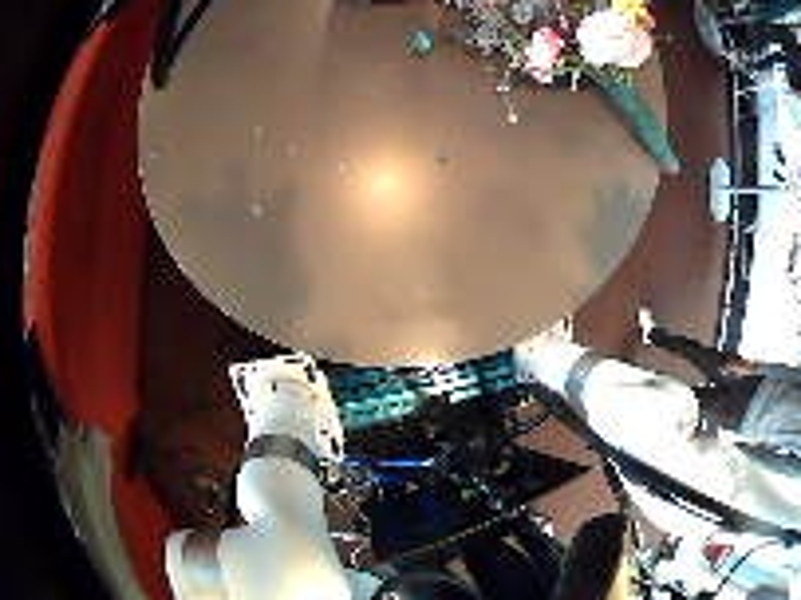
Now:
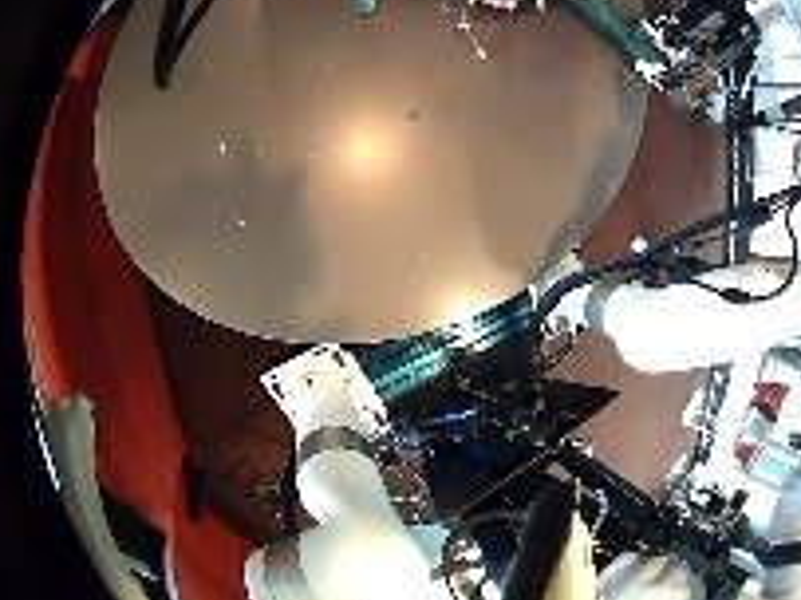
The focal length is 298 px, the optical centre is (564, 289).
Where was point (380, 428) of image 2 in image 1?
[335, 456]
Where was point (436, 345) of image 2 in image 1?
[410, 385]
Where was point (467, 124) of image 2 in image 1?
[488, 181]
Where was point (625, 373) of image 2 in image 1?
[598, 451]
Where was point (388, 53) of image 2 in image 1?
[432, 98]
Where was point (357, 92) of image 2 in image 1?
[396, 125]
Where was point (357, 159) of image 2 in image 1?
[381, 186]
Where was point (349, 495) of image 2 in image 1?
[286, 507]
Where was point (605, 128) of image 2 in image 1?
[613, 212]
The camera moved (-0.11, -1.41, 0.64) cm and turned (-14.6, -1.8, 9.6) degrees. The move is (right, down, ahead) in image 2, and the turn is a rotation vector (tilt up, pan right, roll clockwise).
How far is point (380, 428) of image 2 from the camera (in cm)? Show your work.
Same point in image 1: (335, 456)
Lens distortion: too large to triangulate
Estimated depth ~ 40.6 cm
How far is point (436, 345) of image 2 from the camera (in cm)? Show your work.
Same point in image 1: (410, 385)
Lens distortion: too large to triangulate
Estimated depth ~ 45.6 cm
